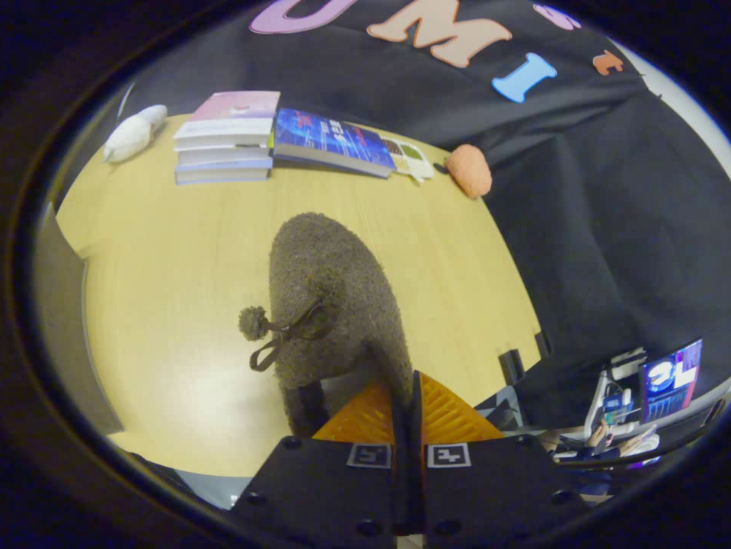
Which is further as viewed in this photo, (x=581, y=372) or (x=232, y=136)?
(x=581, y=372)

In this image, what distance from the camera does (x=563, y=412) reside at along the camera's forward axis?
825 millimetres

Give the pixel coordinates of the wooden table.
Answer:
(170, 251)

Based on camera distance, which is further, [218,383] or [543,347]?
[543,347]

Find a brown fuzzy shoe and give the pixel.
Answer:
(333, 297)

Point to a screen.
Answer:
(671, 379)

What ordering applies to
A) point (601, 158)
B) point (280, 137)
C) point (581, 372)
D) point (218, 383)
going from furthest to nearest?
point (581, 372), point (601, 158), point (280, 137), point (218, 383)

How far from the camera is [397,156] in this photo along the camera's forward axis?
57.4cm

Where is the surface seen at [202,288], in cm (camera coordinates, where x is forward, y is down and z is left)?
(26.0, 1.7, 20.4)

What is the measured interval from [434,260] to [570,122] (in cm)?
112.6

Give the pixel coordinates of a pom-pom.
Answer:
(253, 322)

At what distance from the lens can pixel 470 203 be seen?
25.33 inches

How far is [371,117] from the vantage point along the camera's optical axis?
68.7 centimetres

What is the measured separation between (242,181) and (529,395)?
162.0 centimetres

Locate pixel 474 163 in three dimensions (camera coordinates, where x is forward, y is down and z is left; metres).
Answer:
(0.586, -0.362, -0.288)

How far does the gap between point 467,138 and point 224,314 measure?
103.3 centimetres

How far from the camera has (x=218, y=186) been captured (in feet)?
1.110

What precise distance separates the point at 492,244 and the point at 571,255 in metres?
0.613

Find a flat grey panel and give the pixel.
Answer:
(62, 320)

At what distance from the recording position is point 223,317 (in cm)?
25.5

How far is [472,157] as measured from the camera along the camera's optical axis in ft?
1.943

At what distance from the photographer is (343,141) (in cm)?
44.1

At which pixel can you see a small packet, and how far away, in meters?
(411,159), 0.595 meters
